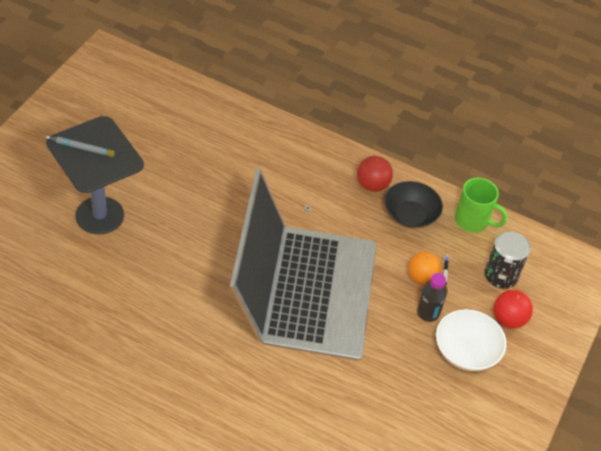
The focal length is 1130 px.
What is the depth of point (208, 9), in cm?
386.2
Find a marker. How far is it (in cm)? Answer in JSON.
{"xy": [83, 146], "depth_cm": 223.6}
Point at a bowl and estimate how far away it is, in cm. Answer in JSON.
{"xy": [470, 340], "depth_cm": 228.0}
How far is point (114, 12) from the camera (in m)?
3.81
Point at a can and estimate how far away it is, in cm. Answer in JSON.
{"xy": [507, 259], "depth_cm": 229.4}
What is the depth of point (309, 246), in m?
2.38
